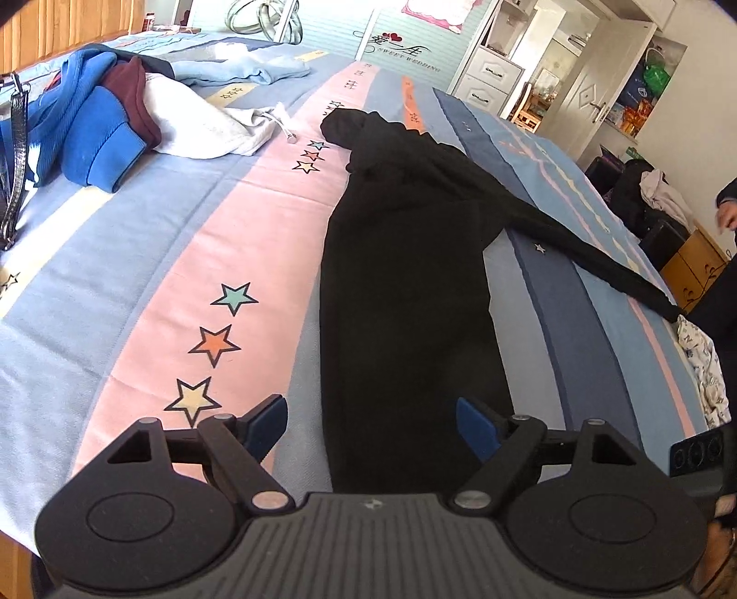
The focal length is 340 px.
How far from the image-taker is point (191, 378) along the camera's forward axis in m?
0.201

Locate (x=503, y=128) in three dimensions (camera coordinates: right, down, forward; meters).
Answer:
(0.530, -0.764, 1.166)

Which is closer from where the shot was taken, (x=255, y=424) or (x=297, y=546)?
(x=297, y=546)

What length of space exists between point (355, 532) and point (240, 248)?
0.925 ft

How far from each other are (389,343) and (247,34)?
254.8 cm

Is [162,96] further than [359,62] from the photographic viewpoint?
No

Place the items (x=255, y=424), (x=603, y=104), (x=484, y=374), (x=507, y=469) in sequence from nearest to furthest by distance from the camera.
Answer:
1. (x=507, y=469)
2. (x=255, y=424)
3. (x=484, y=374)
4. (x=603, y=104)

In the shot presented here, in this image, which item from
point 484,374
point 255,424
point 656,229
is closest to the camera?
point 255,424

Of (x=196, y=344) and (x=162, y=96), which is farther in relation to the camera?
(x=162, y=96)

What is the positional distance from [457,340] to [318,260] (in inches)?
5.68

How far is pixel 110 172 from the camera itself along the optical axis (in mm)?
272

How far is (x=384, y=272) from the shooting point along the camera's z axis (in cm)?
32.1

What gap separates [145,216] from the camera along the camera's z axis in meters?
0.276

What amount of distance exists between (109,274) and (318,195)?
24.7 centimetres

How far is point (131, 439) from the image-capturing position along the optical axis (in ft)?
0.245

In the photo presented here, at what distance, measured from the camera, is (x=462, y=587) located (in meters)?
0.038

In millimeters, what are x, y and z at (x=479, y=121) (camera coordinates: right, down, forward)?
(397, -722, 1076)

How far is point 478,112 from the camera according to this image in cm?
124.7

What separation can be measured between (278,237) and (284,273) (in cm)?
4.9

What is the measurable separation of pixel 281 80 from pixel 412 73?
175.8 cm

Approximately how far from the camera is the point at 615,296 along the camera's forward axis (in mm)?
521

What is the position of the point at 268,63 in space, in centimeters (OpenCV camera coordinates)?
(-29.0, -71.2, 73.8)

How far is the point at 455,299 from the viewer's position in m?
0.323
